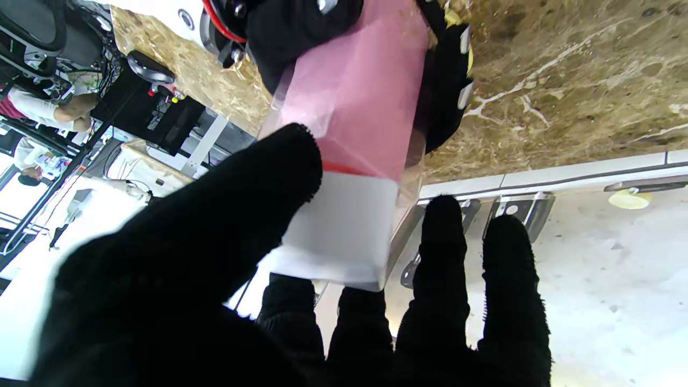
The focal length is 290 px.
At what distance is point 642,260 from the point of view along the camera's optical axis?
0.33 m

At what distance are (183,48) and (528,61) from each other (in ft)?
1.97

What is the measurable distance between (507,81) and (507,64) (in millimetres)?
27

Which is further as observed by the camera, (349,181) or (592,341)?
(592,341)

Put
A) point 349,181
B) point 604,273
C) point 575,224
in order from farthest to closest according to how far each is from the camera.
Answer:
point 575,224
point 604,273
point 349,181

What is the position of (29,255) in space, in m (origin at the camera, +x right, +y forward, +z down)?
(-2.714, 2.453, 0.491)

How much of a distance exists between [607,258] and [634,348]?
0.11 m

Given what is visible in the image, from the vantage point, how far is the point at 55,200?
7.889ft

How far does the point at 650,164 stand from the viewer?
39.1 centimetres

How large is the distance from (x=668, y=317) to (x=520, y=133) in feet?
0.91

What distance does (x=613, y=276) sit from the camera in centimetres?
34.6

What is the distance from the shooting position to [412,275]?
0.59 m

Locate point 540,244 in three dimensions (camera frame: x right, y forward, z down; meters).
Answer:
(0.290, 0.439, 0.070)

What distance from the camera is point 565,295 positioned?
0.37m

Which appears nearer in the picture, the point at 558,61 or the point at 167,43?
the point at 558,61

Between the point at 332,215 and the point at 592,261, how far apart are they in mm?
427

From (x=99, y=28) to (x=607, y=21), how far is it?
251.8 centimetres

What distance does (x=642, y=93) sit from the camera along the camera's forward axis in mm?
326

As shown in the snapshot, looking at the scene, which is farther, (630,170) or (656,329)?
(630,170)

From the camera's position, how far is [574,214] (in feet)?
1.41

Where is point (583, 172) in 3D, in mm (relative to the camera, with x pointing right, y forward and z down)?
(366, 453, -39)

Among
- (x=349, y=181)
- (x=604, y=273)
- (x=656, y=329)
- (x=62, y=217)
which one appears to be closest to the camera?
(x=349, y=181)

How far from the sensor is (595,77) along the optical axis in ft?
1.08
